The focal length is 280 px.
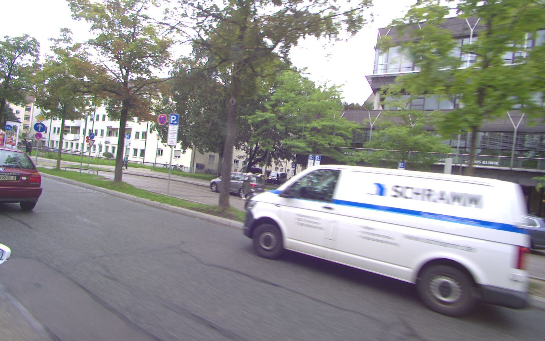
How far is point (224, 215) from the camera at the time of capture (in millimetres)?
9050

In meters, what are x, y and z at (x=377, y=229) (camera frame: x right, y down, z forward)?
(1.63, 0.78, 4.39)

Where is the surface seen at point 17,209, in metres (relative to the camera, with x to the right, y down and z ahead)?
(-5.94, 0.71, 6.49)

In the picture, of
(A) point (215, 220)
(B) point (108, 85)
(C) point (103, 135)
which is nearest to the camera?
(A) point (215, 220)

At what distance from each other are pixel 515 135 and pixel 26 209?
3144cm

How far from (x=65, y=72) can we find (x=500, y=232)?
17.5m

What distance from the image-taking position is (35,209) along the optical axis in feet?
20.6

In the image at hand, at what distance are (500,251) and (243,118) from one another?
24.1 metres

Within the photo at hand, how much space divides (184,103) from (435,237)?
26773 mm

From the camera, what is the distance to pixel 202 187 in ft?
71.3

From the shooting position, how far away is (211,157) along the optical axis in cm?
4596

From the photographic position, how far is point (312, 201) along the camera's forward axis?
5059 mm

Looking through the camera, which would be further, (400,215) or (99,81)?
(99,81)

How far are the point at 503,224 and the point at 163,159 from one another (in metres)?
46.4

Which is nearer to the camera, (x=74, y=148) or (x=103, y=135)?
(x=103, y=135)

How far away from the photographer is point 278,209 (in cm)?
536

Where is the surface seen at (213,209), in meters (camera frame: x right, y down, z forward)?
(-2.07, 1.02, 9.54)

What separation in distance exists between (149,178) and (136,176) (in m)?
1.35

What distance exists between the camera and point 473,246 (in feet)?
12.4

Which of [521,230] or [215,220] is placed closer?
[521,230]

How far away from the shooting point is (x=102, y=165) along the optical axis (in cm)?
3066

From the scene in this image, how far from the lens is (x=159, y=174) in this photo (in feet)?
92.2

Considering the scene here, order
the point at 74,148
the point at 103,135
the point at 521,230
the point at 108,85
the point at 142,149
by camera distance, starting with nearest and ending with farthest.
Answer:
the point at 521,230, the point at 108,85, the point at 142,149, the point at 103,135, the point at 74,148
